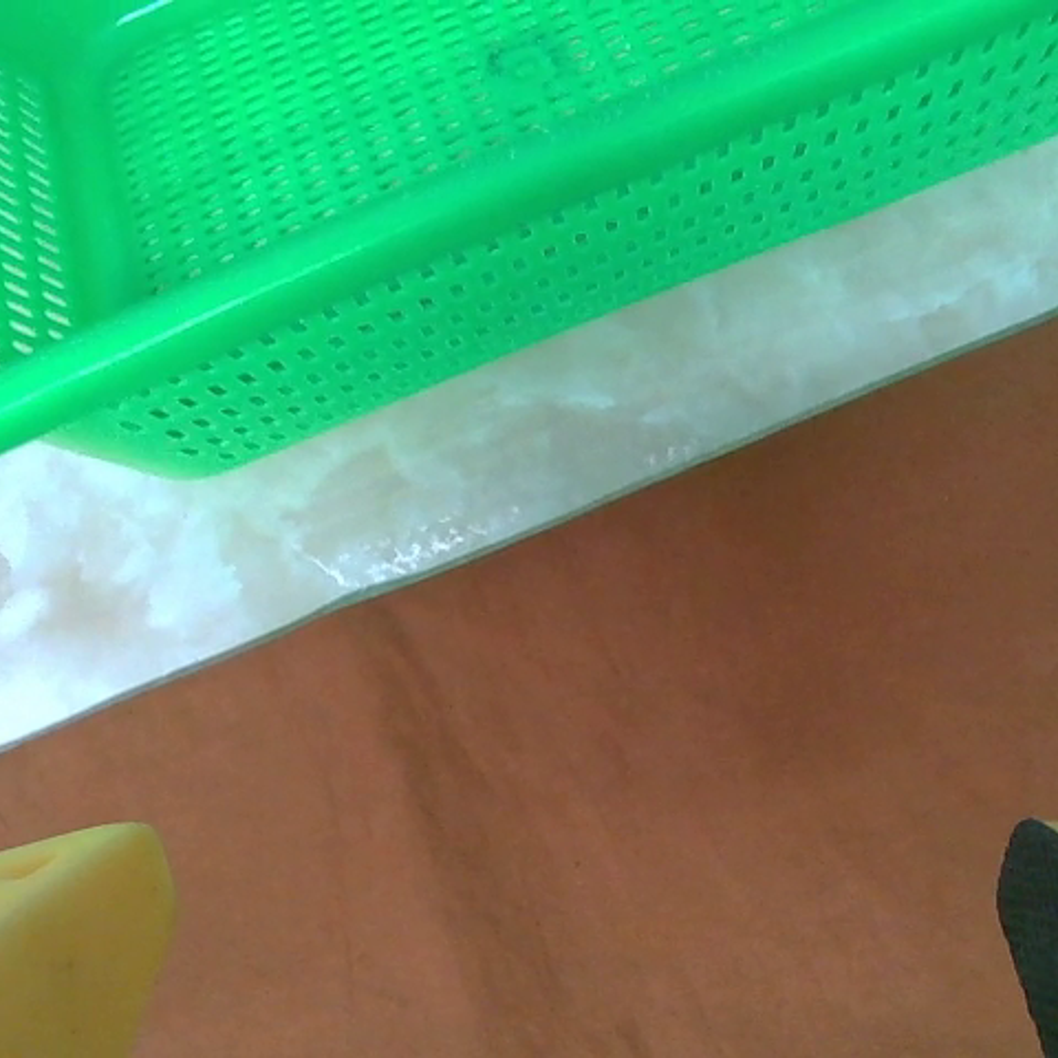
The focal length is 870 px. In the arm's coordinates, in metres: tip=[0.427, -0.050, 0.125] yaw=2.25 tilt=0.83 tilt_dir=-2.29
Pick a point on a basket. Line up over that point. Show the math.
Basket: at (543, 265)
Where the gripper would land: (685, 868)
Offset right in the picture ≈ -0.020 m
Offset up in the picture ≈ 0.125 m
Picture right, in the arm's axes = (cos(yaw), sin(yaw)) = (cos(2.25), sin(2.25)) = (-0.628, 0.778)
Picture up, in the arm's axes = (-sin(yaw), cos(yaw)) = (-0.778, -0.628)
Move = offset right × picture right + offset up × picture up = -0.020 × (-0.628, 0.778) + 0.125 × (-0.778, -0.628) = (-0.085, -0.094) m
New position = tip + move = (0.427, -0.050) + (-0.085, -0.094) = (0.342, -0.144) m
Length of the move = √((-0.085)² + (-0.094)²) = 0.127 m
Lined up to begin with (within 0.02 m)? 0.127 ≥ 0.02, so no
